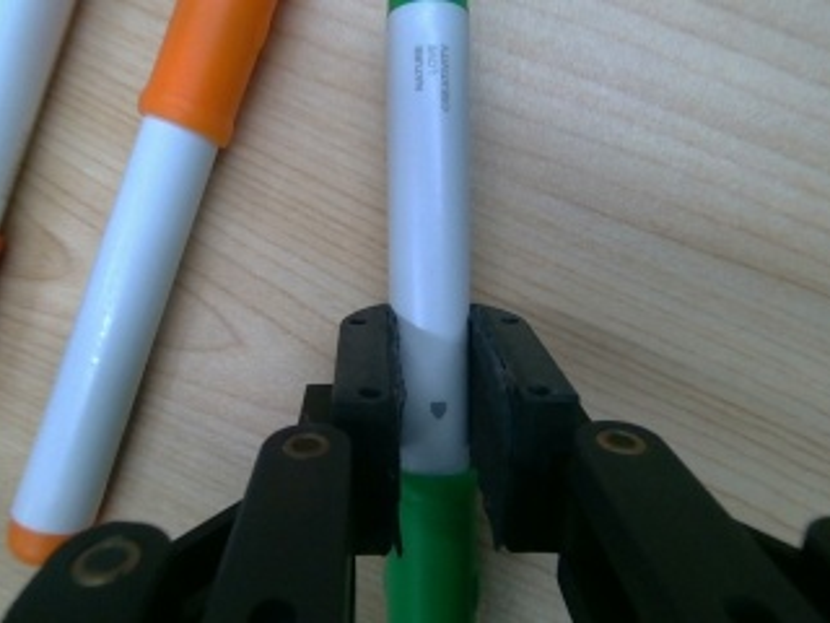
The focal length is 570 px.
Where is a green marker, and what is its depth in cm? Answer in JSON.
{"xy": [431, 574], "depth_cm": 8.4}
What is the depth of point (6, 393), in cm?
12.0
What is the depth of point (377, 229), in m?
0.114
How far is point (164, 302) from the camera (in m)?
0.110
